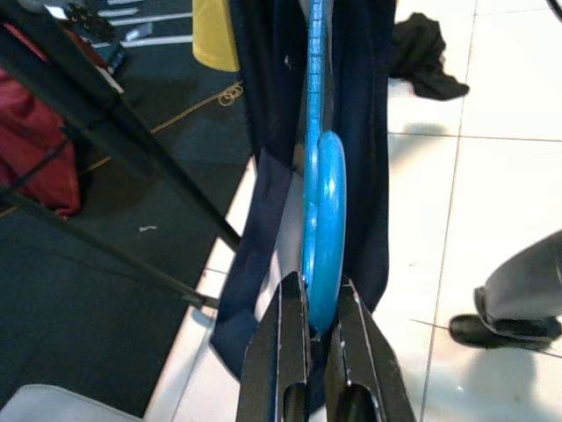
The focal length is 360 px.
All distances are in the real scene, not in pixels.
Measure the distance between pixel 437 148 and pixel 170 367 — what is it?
0.995m

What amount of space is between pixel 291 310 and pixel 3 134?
141.5 cm

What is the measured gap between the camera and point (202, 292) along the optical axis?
40.69 inches

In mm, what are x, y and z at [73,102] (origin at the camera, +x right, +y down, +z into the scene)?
(-116, -61, 195)

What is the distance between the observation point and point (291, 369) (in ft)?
0.228

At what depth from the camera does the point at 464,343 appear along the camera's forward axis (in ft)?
2.584

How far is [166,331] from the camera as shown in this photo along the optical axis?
100.7 cm

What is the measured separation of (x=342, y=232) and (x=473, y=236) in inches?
37.86

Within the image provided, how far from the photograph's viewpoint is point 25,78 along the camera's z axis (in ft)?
0.594

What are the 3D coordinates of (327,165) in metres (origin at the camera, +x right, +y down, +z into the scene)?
(0.012, -0.012, 0.093)

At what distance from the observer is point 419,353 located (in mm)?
814

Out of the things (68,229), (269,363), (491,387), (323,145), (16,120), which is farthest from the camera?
(16,120)

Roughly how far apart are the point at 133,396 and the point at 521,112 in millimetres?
1367

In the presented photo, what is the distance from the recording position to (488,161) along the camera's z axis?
3.311ft

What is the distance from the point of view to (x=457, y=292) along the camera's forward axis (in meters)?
0.860

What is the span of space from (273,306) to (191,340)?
0.976 metres

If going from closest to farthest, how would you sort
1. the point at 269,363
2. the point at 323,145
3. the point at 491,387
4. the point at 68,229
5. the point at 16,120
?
the point at 269,363, the point at 323,145, the point at 68,229, the point at 491,387, the point at 16,120

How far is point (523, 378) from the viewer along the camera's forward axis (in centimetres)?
74.0

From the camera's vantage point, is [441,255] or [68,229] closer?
[68,229]

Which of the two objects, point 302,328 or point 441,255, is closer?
point 302,328

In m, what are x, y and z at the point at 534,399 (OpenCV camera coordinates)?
(0.512, 0.382, 0.718)

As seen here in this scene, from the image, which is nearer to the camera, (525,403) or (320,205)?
(320,205)

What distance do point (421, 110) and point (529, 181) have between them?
1.296 ft
